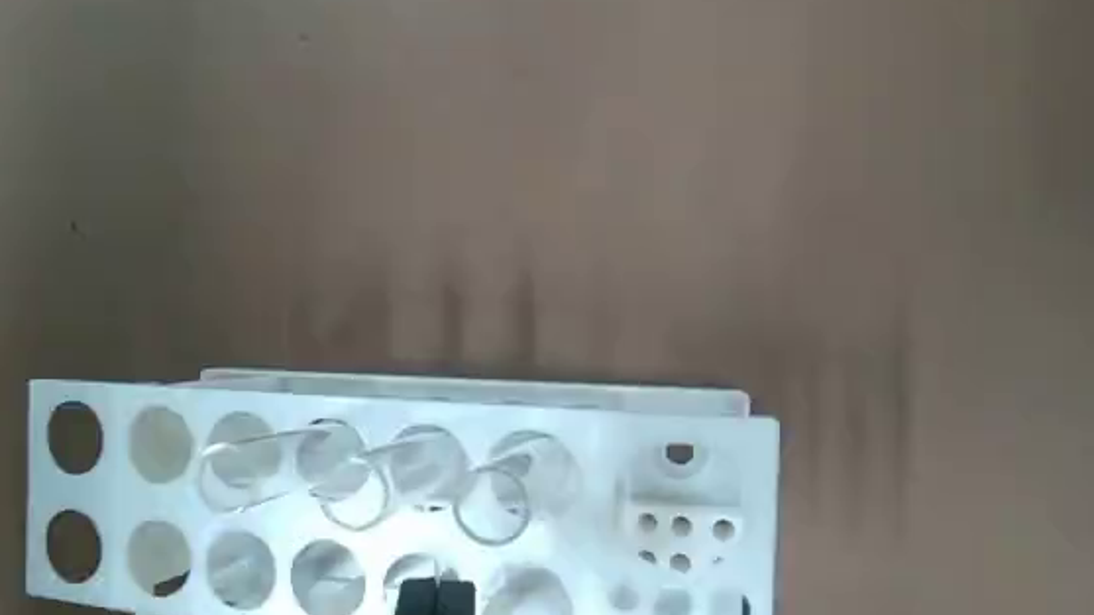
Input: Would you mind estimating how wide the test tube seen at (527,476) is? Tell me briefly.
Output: Looks like 1.8 cm.
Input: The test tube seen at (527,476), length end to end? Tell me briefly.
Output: Somewhere around 3.4 cm.
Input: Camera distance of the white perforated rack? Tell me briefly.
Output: Estimated at 18.8 cm.
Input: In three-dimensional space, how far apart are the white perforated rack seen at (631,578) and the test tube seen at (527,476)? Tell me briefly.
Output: That's roughly 3.6 cm.
